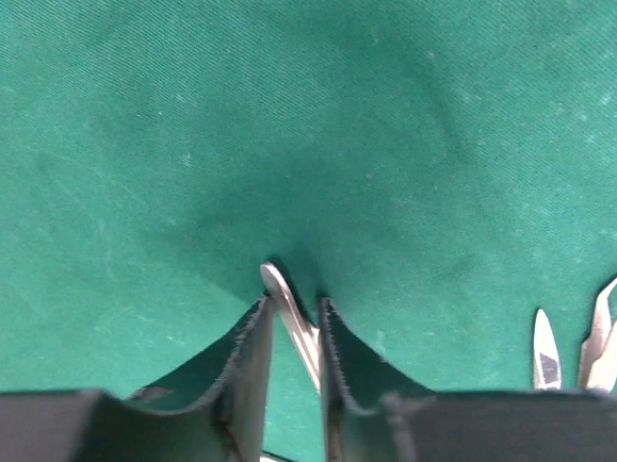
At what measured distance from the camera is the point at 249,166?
0.388 feet

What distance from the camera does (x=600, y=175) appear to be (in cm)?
10.9

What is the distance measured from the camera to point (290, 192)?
122 mm

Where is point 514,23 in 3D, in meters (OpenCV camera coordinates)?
(0.046, -0.046, 0.091)

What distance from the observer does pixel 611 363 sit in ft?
0.468

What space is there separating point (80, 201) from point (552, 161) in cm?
13.9

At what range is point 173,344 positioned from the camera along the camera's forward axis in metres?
0.167

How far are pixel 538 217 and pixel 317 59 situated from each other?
7.7 cm

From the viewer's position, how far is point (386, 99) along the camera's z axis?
0.104 m

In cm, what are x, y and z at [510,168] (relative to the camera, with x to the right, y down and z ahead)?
(5.5, -1.7, 11.0)

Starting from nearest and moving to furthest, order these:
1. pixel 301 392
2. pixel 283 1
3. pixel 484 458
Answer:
pixel 484 458 < pixel 301 392 < pixel 283 1

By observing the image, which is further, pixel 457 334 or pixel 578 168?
pixel 457 334

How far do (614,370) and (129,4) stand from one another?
0.189 m

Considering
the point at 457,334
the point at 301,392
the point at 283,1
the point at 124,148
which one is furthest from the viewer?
the point at 457,334

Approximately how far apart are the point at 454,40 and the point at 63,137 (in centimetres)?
10.7

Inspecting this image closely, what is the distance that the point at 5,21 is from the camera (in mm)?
102

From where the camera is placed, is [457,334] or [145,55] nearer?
[145,55]

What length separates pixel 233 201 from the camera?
126 millimetres

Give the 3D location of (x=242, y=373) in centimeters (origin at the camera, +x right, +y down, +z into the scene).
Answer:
(-1.4, 3.0, 8.8)

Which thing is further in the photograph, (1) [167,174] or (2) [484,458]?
(1) [167,174]

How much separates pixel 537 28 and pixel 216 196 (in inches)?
3.64

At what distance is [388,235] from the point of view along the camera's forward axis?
127mm
